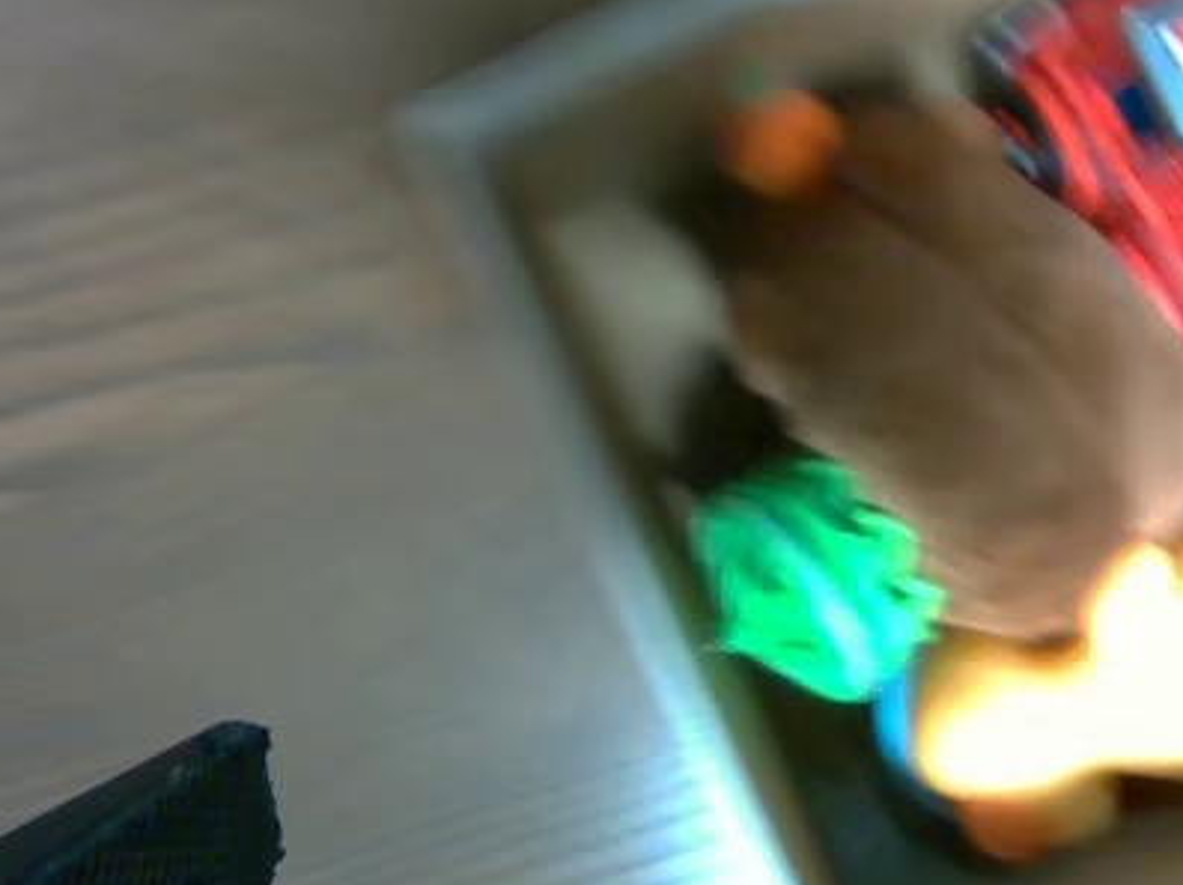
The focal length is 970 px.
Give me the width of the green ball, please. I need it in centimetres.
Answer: 5.1
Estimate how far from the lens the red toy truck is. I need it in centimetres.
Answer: 18.1
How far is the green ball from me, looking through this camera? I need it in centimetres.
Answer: 18.8
